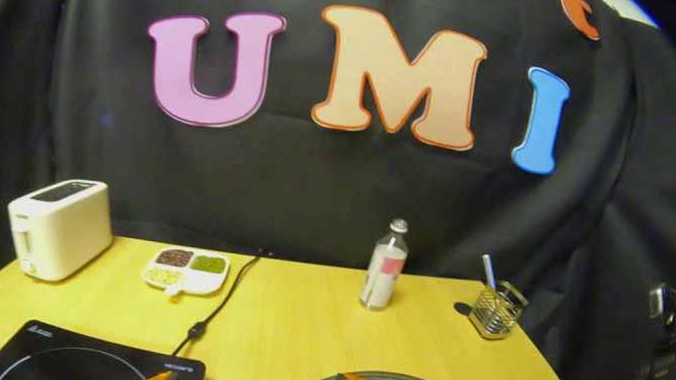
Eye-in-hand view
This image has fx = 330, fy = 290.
Input: Is the spot at pixel [319, 14] in front of the spot at pixel [412, 206], as seen from the camera? True or false?
Output: True
Input: Is the spot at pixel [246, 15] in front of the spot at pixel [263, 229], as seen from the camera? True or false?
Output: True
Input: Is the spot at pixel [41, 57] in front of the spot at pixel [160, 343], as seen from the camera? True or false?
Output: False
Input: How far is the spot at pixel [160, 343] located from the spot at pixel [41, 57]?
Output: 816 millimeters
